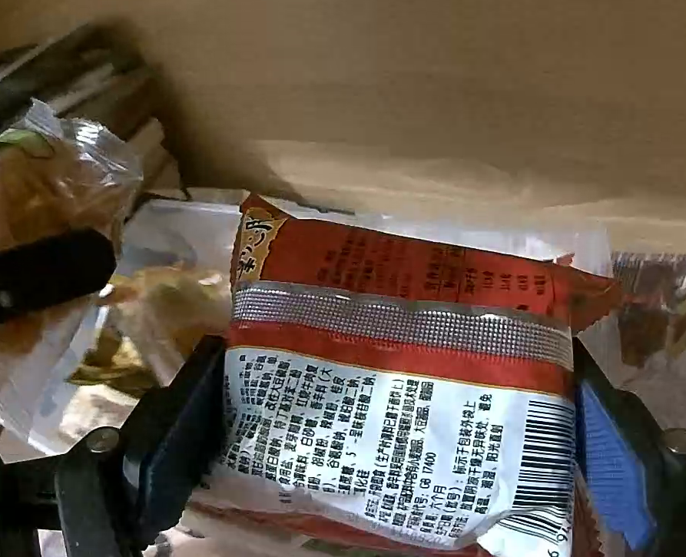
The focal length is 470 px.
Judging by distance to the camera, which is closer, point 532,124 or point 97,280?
point 97,280

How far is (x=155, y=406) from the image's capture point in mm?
84

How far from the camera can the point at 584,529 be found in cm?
7.8

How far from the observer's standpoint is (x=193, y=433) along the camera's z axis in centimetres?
8.4

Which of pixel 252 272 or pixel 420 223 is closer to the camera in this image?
pixel 252 272

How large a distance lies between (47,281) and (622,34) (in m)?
0.253

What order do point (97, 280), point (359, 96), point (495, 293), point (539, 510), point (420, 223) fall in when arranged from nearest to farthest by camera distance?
point (539, 510) < point (495, 293) < point (97, 280) < point (359, 96) < point (420, 223)

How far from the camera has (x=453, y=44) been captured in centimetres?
22.0

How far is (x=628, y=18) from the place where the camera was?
170 mm

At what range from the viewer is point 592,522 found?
8.0cm

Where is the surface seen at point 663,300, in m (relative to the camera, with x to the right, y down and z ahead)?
(0.188, 0.018, 0.234)

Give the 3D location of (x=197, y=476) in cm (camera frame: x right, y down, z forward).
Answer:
(-2.9, 4.0, 8.5)

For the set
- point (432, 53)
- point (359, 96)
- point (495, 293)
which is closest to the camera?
point (495, 293)

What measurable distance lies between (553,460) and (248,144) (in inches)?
11.85

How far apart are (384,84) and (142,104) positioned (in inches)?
7.10

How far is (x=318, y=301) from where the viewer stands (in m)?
0.101

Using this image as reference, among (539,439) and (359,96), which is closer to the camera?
(539,439)

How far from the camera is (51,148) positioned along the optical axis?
0.409 feet

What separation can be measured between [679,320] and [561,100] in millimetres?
148

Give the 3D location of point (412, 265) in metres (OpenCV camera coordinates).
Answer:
(0.016, -0.003, 0.106)

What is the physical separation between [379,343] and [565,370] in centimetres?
3.9

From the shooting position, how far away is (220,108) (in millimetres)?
314
